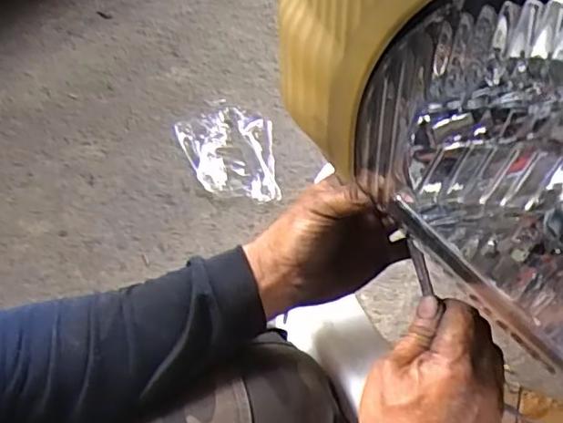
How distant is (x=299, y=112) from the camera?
35.0 cm

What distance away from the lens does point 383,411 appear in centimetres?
37.4

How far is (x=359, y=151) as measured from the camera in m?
0.34

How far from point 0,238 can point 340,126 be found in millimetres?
870

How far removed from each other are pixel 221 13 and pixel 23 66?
18.72 inches

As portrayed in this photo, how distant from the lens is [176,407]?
42.5cm

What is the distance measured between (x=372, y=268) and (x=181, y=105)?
0.84m

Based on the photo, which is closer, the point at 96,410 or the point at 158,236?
the point at 96,410

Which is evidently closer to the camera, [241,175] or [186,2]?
[241,175]

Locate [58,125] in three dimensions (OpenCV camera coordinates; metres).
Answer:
(-0.446, -0.172, 1.187)

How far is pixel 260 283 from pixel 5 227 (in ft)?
2.49

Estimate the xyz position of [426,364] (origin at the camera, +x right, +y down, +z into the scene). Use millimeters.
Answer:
(92, 96, 374)

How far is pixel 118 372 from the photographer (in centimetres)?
41.0

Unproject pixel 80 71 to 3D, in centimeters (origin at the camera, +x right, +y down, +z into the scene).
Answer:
(-43.2, -30.1, 127.6)

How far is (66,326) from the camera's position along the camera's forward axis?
0.41 m

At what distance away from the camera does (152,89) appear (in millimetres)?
1264

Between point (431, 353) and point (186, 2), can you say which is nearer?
point (431, 353)

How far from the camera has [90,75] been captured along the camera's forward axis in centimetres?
127.8

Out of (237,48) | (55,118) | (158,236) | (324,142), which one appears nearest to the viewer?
(324,142)

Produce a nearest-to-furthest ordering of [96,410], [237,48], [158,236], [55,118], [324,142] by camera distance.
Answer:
1. [324,142]
2. [96,410]
3. [158,236]
4. [55,118]
5. [237,48]

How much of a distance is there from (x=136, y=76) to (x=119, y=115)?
12.3cm

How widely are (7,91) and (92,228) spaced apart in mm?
406

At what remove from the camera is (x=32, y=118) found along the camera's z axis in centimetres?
119.6
